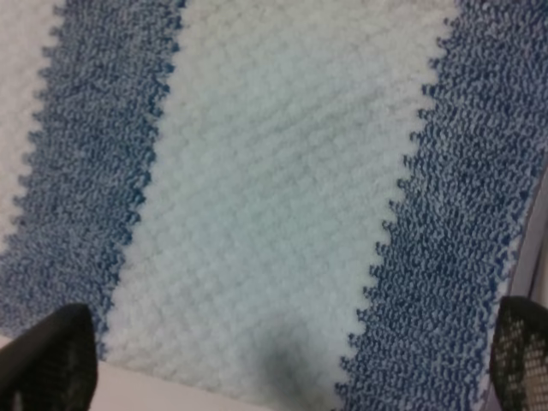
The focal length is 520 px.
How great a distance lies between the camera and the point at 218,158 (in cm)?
18.6

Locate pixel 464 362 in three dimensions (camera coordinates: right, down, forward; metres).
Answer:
(0.061, 0.050, 0.170)

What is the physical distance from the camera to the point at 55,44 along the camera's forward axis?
19.5 centimetres

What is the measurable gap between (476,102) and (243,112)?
0.077m

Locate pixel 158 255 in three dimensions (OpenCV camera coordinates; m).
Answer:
(-0.042, 0.018, 0.189)

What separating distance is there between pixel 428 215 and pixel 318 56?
0.216 ft

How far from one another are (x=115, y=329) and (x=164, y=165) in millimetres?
62

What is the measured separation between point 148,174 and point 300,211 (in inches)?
2.25

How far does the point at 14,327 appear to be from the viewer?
0.195 meters

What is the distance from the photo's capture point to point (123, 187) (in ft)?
0.629

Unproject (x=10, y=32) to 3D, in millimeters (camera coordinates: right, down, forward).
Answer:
(-100, -66, 198)

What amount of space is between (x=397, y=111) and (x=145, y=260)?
0.103 m

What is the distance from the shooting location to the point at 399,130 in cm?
17.5

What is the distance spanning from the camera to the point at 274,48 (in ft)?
0.595

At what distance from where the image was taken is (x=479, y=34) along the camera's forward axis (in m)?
0.171

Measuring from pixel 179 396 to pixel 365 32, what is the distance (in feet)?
0.473

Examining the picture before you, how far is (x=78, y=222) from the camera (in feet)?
0.635

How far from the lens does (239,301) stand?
18.4 centimetres
